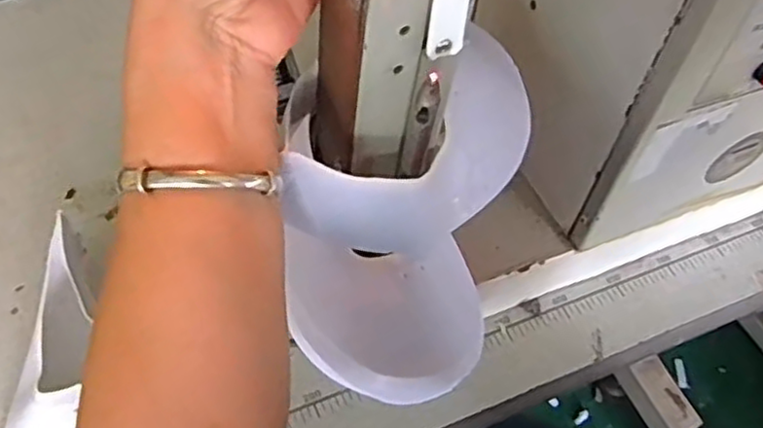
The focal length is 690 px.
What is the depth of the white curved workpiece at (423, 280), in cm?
39.1
